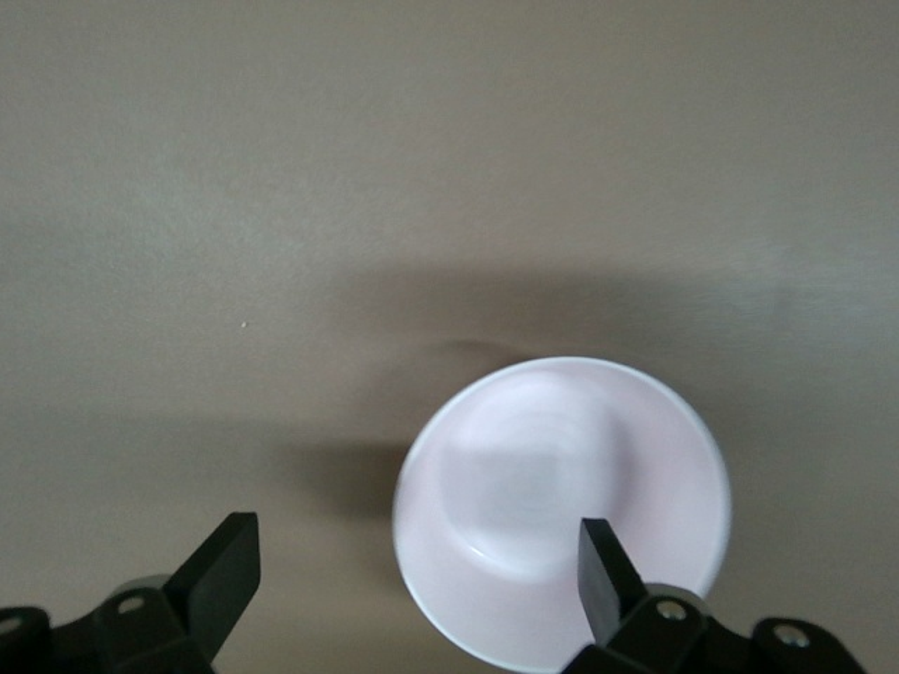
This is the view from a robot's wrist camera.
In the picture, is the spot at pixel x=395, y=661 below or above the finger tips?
below
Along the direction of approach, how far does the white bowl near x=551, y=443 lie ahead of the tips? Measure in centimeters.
approx. 6.6 cm
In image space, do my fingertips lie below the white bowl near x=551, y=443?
yes
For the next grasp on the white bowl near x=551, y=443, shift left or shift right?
right
